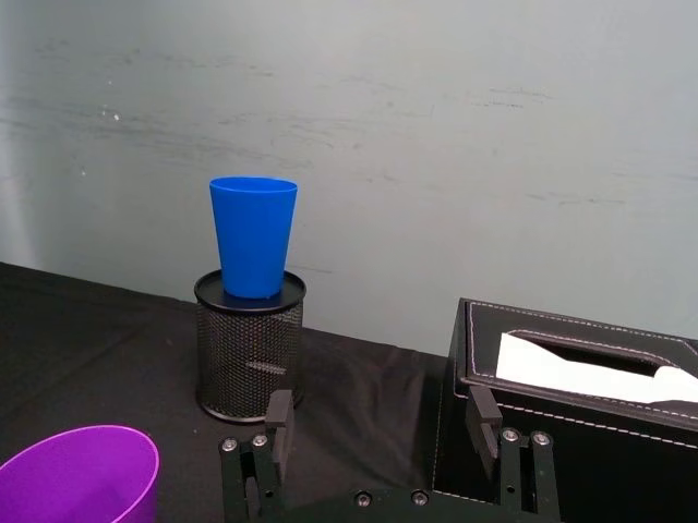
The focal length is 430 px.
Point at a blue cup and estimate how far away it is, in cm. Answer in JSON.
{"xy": [253, 207], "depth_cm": 28.4}
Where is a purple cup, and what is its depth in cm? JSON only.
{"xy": [88, 474], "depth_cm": 20.5}
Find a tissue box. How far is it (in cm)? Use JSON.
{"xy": [626, 454], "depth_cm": 22.8}
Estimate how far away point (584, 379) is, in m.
0.250
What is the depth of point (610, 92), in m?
0.593
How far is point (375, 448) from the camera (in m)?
0.312
